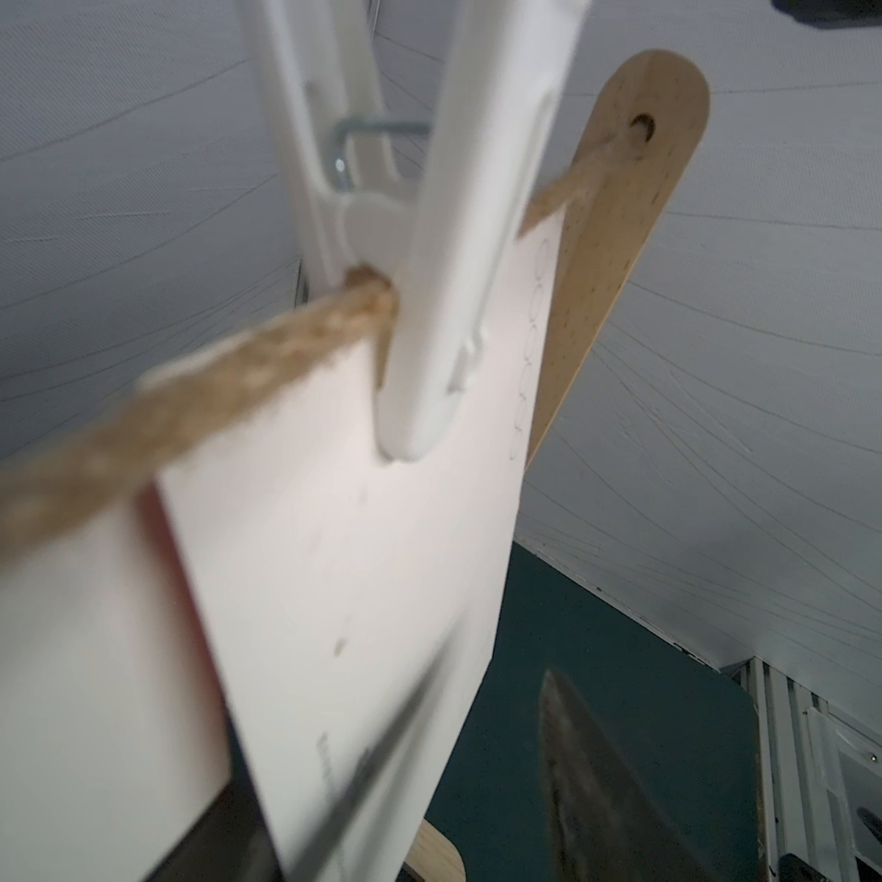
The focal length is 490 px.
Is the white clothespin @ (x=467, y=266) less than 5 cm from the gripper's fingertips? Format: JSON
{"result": false}
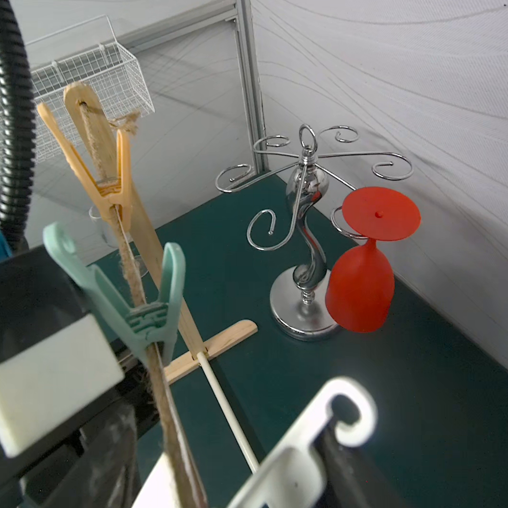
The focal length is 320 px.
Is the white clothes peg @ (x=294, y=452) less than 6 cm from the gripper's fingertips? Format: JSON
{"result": true}
